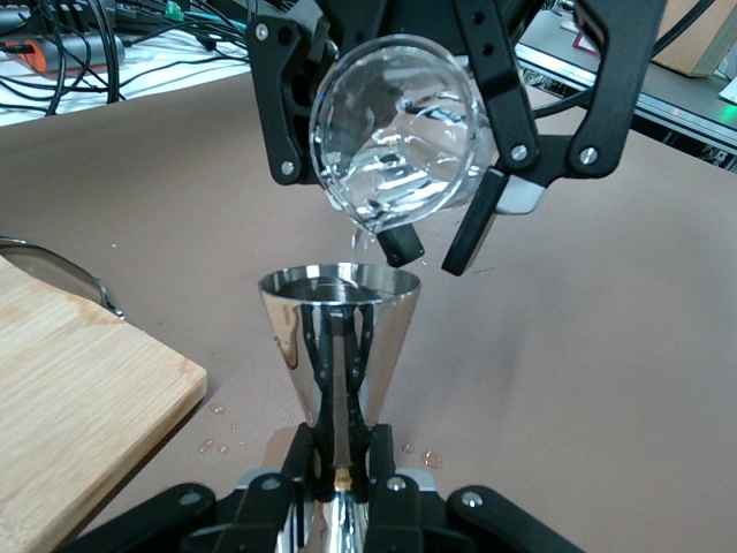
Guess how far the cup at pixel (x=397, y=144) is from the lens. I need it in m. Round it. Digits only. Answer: 0.16
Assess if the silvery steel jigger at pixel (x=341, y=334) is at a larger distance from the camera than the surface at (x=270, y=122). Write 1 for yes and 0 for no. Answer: 0
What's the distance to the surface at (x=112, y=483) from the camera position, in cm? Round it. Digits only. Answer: 18
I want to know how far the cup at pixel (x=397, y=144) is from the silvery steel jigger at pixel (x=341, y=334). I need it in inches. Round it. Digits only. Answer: 3
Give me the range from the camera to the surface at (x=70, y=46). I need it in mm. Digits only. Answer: 457
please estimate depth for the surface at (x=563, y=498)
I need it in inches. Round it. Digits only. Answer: 10
